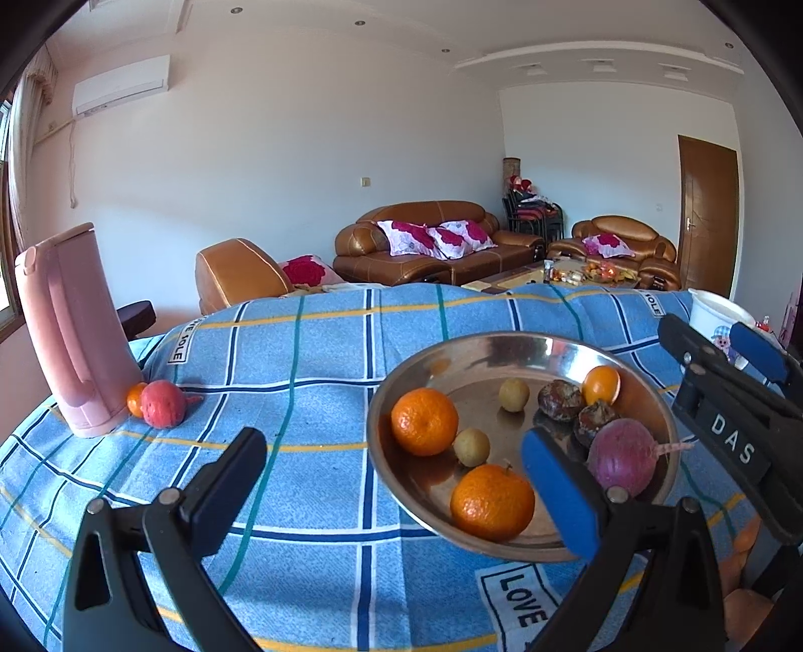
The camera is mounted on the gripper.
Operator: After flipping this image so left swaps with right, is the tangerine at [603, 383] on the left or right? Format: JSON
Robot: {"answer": "left"}
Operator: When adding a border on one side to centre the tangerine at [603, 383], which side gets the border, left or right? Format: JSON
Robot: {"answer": "right"}
